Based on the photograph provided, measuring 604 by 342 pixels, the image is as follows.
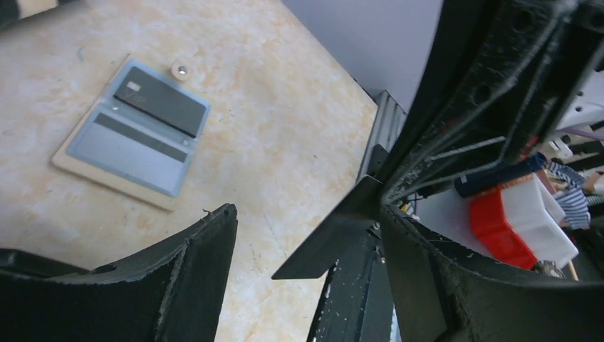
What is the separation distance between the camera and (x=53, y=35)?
0.29 metres

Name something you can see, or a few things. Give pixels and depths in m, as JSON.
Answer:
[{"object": "pale beige card", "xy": [107, 176], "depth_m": 0.266}, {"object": "small round disc", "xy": [183, 69], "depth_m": 0.361}, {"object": "black card", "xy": [160, 103], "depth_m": 0.326}]

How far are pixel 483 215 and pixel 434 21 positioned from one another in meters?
0.45

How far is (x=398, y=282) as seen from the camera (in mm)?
117

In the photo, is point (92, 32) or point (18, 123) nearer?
point (18, 123)

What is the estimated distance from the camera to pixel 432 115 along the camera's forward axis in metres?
0.17

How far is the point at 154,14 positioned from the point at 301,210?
0.31 m

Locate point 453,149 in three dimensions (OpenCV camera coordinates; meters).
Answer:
(0.083, -0.012, 0.174)

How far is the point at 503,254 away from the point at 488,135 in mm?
695

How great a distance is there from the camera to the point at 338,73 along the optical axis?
0.64m

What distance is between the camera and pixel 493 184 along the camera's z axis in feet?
2.39

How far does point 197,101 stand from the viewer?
361mm

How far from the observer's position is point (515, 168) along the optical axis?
694 mm

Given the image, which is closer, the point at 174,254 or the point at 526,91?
the point at 174,254

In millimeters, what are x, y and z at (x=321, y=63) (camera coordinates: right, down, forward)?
(29, -215, 614)

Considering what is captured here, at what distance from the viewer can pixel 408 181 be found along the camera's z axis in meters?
0.18

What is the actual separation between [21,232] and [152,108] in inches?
6.04

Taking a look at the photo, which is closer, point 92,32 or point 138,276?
point 138,276
